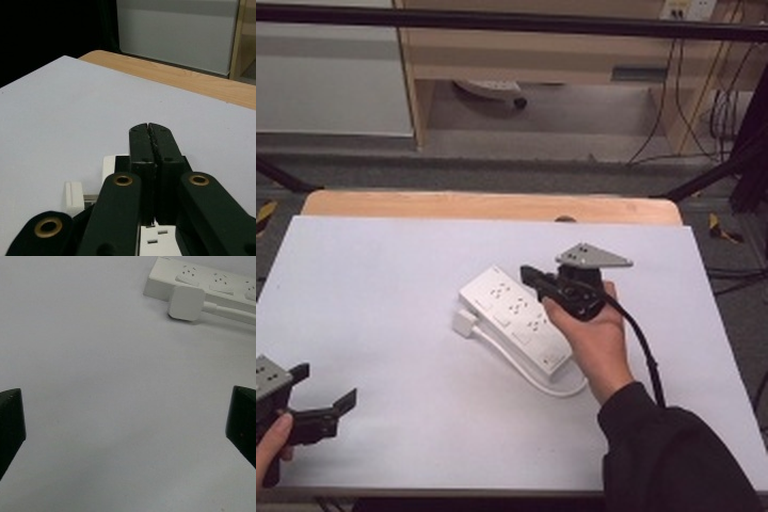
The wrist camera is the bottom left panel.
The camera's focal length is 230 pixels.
| depth of the plug at column 187, row 304 | 26.6 cm. |
| the plug at column 187, row 304 width, estimated | 3.8 cm. |
